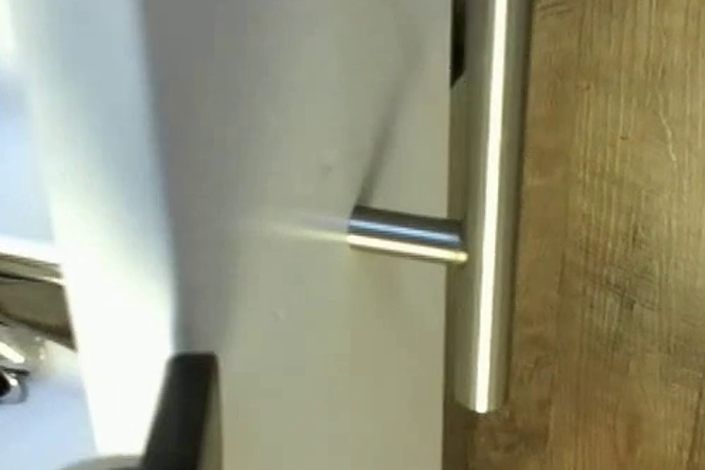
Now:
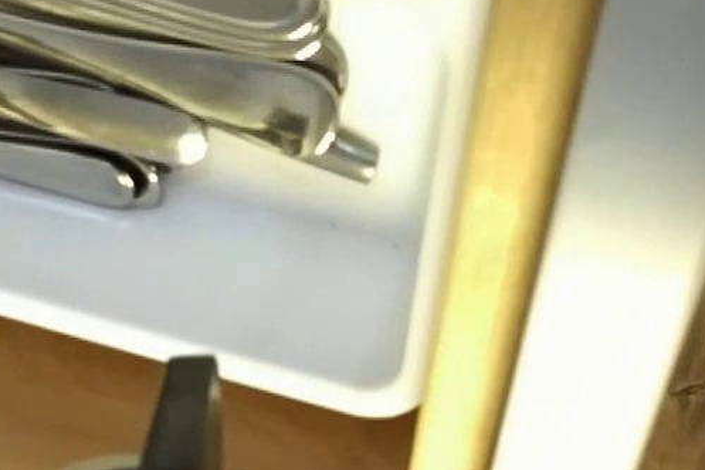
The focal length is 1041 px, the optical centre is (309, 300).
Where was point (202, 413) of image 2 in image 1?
on the gripper
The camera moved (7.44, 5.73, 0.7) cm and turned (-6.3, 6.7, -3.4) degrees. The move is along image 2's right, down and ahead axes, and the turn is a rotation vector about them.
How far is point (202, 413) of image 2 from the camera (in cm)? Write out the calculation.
In image 1: it moves with the camera, so can't triangulate
Depth ≈ 13.7 cm
